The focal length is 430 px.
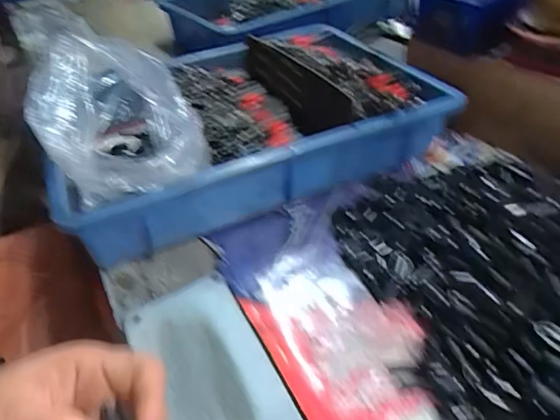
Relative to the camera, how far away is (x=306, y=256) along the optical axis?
1.361 ft

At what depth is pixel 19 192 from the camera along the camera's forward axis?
4.171ft

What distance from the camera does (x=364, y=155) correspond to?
0.449 m

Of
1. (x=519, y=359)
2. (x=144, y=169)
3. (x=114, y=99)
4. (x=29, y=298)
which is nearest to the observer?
(x=519, y=359)

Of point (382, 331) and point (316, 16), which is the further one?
point (316, 16)

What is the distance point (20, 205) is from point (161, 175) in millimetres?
1149

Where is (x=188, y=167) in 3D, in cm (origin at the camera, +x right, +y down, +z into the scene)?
(-8.9, -4.1, 41.0)

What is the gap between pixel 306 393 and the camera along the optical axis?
0.313 m

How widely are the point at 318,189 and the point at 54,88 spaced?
0.294m

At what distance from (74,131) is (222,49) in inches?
11.43

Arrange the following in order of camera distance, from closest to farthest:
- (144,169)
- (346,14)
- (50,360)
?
(50,360), (144,169), (346,14)

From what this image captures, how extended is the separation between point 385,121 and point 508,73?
16.0 cm

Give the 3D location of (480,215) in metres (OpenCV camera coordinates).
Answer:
(0.168, 0.005, 0.379)

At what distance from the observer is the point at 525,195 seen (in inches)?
15.90

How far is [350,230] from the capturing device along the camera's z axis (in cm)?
42.9

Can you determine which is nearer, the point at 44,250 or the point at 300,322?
the point at 300,322

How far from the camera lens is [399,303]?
37.1 centimetres

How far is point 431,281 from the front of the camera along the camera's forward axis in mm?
363

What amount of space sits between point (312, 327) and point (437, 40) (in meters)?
0.437

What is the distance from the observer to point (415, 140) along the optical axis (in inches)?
18.52

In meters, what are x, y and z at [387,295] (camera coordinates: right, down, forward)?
(0.090, 0.073, 0.374)

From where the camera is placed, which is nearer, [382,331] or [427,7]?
[382,331]

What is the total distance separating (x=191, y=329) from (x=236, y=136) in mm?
221
